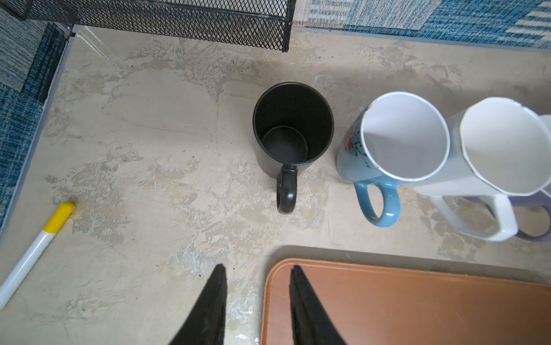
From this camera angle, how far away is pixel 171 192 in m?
0.269

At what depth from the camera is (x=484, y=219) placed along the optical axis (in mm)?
264

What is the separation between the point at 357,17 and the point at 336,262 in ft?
1.200

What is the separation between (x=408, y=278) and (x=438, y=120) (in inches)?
7.29

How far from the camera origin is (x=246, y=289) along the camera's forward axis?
0.244m

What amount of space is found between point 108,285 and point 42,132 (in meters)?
0.235

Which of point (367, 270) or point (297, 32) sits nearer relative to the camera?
point (367, 270)

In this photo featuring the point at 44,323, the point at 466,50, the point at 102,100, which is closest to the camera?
the point at 44,323

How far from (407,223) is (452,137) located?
133 millimetres

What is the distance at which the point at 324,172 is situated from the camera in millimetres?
276

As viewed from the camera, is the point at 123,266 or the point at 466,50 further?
the point at 466,50

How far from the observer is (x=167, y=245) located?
25.5 centimetres

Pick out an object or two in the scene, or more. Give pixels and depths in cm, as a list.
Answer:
- upright black mug (292, 128): 28.1 cm

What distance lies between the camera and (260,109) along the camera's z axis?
202mm

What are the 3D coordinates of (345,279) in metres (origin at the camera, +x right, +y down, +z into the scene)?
(0.102, 0.133, 0.244)

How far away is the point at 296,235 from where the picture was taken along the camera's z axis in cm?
25.8

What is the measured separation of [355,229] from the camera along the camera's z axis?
26.0 centimetres

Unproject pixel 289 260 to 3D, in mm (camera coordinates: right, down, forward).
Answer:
(30, 109, 239)
